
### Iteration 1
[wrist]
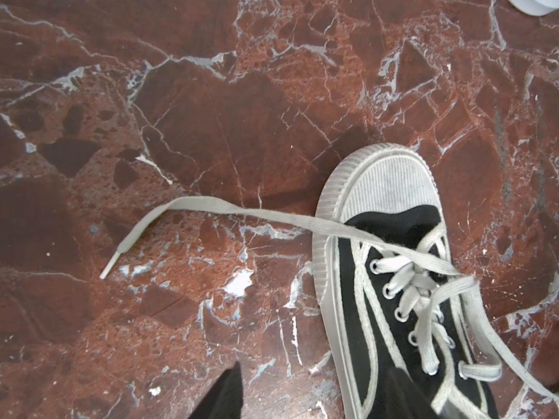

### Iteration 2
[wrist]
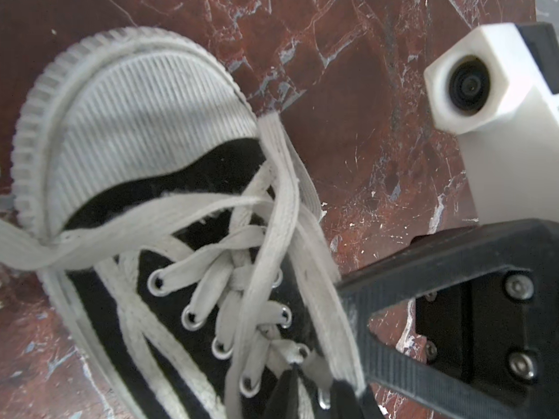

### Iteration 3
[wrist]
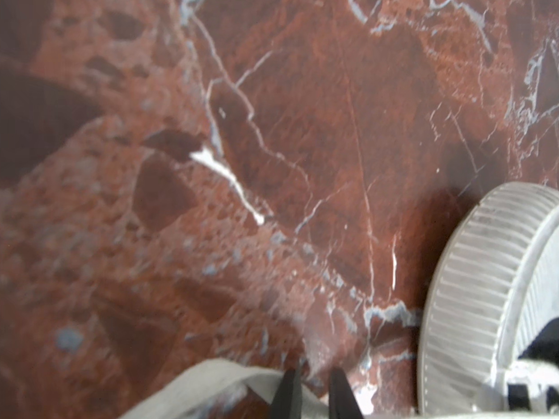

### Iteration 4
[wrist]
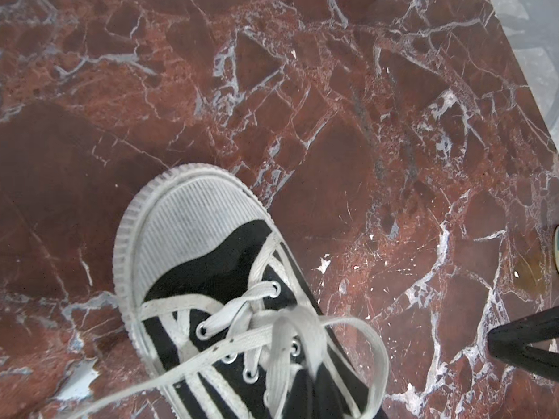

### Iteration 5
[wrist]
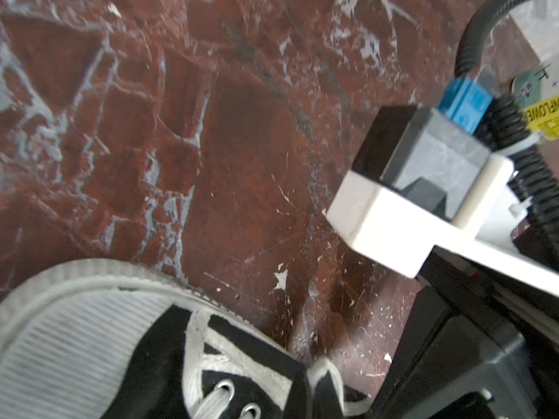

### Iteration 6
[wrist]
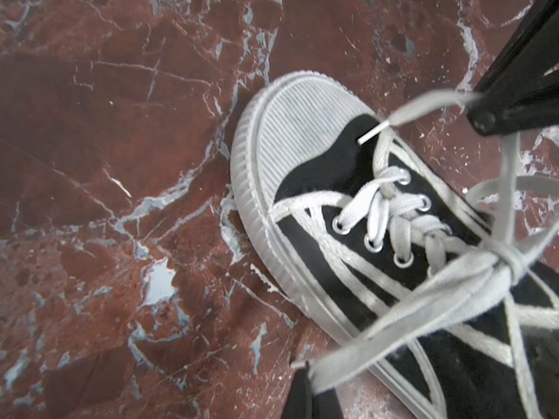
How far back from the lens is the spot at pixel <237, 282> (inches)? About 6 inches.
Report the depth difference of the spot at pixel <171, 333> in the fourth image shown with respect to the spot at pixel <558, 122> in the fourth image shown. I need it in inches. Looks like -11 inches.
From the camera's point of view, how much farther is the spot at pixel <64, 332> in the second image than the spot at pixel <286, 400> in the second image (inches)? Depth difference is 2 inches.
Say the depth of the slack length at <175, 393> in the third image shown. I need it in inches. 3 inches, roughly.
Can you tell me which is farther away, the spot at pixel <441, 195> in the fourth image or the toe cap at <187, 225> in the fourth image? the spot at pixel <441, 195> in the fourth image
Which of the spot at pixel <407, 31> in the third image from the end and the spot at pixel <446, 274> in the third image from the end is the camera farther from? The spot at pixel <407, 31> in the third image from the end sits farther back.
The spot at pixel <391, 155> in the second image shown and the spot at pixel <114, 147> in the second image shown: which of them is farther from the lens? That's the spot at pixel <391, 155> in the second image shown.
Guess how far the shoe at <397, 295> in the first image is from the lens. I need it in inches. Around 7 inches.
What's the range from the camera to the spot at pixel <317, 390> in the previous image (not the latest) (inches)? Close to 3 inches.
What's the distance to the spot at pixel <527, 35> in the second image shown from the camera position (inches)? It's roughly 4 inches from the lens.
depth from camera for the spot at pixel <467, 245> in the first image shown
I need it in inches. Somewhere near 10 inches.
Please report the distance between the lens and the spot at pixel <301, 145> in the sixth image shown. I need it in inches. 6 inches or so.
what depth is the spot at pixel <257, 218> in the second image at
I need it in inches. Somewhere near 5 inches.
